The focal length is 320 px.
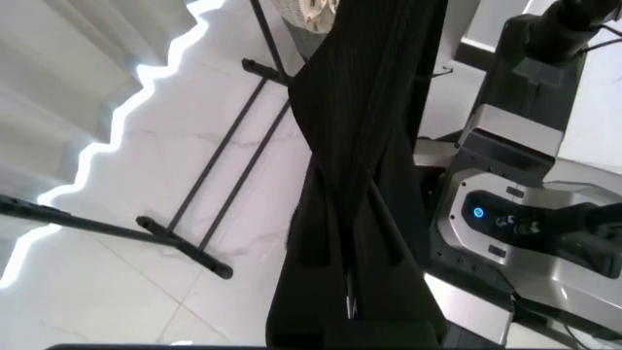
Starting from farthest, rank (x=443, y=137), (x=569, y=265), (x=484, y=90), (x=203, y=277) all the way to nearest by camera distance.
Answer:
(x=203, y=277) → (x=443, y=137) → (x=484, y=90) → (x=569, y=265)

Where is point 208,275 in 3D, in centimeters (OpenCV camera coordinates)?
(-32.8, 32.7, 104.8)

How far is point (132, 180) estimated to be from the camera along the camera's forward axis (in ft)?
3.941

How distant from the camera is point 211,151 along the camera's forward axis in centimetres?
120.5

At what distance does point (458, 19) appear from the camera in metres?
1.236

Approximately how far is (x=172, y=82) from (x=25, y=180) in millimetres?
615

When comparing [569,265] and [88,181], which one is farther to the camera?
[88,181]

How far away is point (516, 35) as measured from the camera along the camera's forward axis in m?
0.587

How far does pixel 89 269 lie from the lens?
1.104 meters

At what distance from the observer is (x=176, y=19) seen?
4.176ft

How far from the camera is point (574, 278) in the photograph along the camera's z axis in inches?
17.34

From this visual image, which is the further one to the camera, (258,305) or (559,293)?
(258,305)

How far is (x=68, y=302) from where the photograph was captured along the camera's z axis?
107.5 cm

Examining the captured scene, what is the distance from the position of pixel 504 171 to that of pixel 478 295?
0.708 ft

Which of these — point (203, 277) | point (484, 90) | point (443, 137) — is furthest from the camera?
point (203, 277)

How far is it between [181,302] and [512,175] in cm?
99.8

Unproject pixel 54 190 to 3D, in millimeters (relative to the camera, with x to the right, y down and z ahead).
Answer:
(-957, 51, 1193)

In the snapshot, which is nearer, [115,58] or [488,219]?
[488,219]

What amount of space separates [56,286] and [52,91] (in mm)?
662

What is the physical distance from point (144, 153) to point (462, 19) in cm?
134.7

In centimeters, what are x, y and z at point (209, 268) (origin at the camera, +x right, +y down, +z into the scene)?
(-31.7, 29.7, 102.1)

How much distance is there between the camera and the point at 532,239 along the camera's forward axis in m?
0.481

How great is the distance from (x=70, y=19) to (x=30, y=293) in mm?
922
